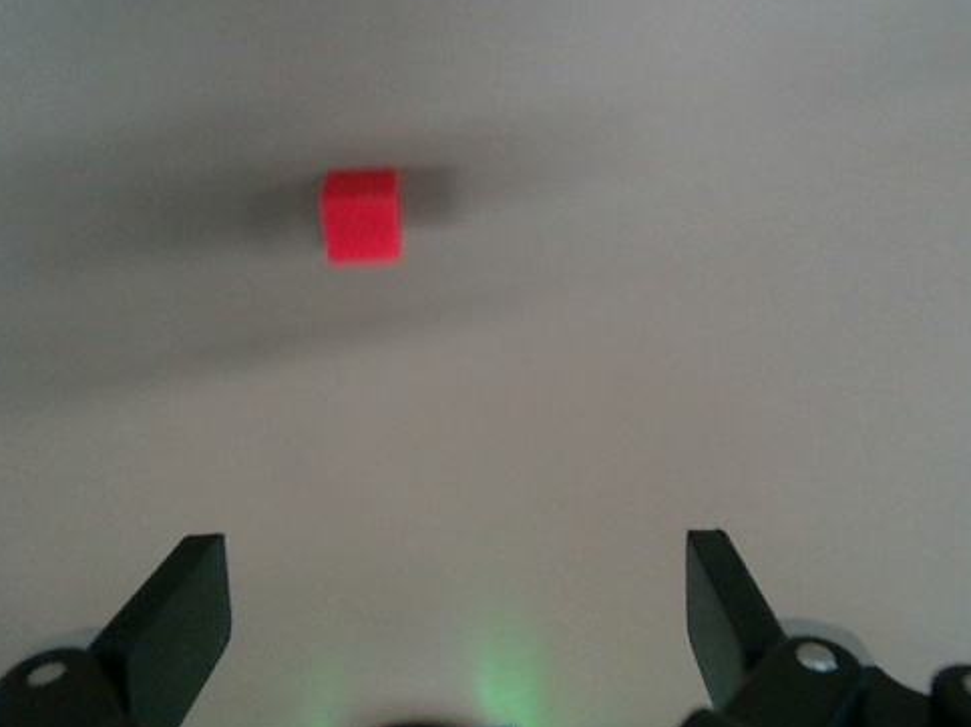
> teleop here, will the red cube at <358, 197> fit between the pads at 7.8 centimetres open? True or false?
true
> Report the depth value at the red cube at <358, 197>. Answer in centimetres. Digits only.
36.7
